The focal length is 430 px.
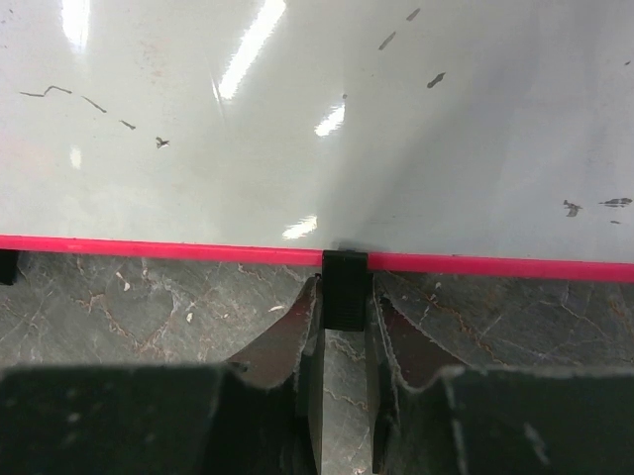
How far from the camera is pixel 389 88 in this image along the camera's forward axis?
0.102 metres

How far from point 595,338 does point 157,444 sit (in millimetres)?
144

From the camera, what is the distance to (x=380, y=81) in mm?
101

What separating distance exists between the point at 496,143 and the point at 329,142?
0.138ft

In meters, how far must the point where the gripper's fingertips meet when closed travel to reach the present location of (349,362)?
0.028

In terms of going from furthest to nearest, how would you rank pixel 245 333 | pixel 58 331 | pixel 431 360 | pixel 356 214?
pixel 58 331
pixel 245 333
pixel 356 214
pixel 431 360

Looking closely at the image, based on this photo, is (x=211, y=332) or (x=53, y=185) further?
(x=211, y=332)

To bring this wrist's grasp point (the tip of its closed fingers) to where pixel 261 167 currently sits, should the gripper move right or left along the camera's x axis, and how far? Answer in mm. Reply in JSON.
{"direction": "left", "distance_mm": 26}

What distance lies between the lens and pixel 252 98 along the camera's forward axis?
0.363 ft

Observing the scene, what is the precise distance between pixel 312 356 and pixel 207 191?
0.064 metres

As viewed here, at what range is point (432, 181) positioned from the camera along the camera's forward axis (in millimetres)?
111

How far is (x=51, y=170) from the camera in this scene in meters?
0.137

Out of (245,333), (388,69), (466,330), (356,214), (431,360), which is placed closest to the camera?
(431,360)

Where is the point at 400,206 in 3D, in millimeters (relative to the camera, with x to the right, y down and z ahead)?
(23, -9, 116)

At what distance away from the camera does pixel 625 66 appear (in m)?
0.089

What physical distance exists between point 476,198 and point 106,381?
0.098m

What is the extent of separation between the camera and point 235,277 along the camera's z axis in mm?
168

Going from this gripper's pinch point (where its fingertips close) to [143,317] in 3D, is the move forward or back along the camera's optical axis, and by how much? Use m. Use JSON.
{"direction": "forward", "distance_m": 0.029}

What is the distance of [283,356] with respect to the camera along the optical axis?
0.082 metres

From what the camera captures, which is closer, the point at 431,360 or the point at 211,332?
the point at 431,360

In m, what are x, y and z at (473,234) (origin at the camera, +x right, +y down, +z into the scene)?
(0.043, -0.001, 0.115)

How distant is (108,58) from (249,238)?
0.197ft

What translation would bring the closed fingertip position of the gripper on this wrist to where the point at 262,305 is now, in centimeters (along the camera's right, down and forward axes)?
(-3.1, 0.8, 1.5)

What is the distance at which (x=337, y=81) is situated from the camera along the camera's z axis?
104 mm

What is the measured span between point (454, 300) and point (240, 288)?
0.080 m

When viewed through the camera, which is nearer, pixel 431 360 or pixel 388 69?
pixel 431 360

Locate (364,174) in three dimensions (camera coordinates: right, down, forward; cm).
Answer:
(1.3, -1.7, 11.4)
